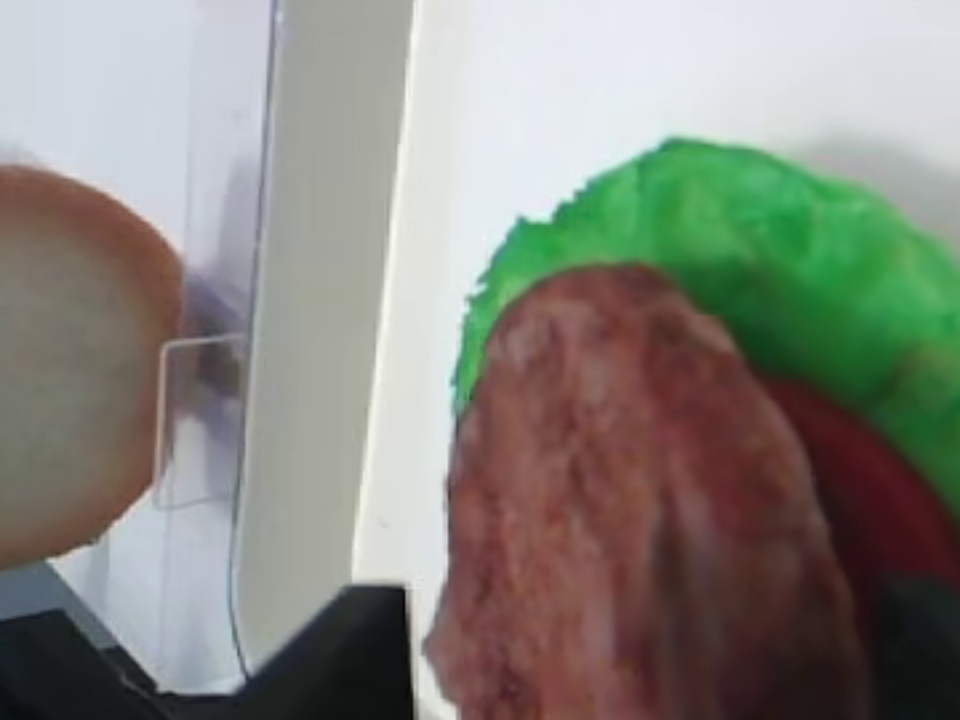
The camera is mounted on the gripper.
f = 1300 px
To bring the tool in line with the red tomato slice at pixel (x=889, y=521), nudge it right.
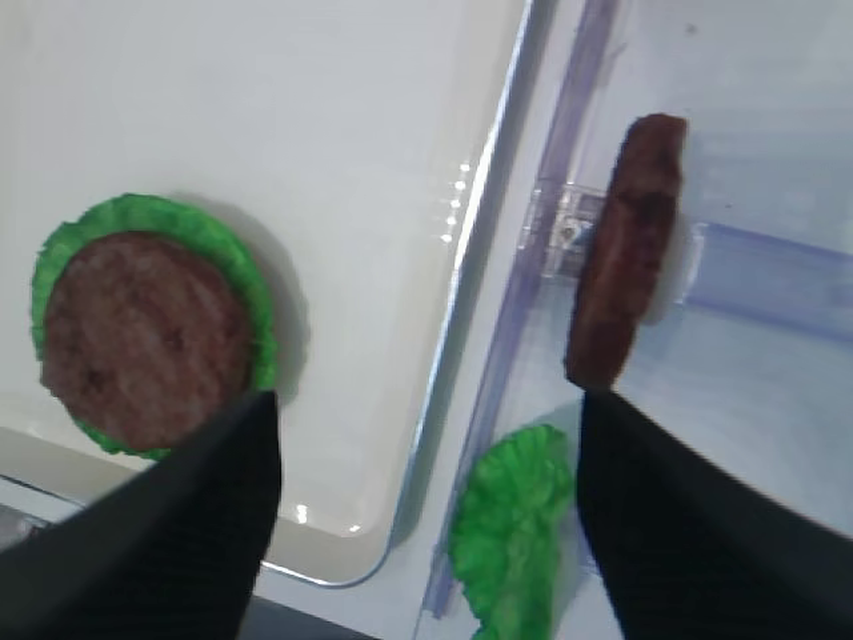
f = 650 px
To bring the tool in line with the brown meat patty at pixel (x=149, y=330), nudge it left.
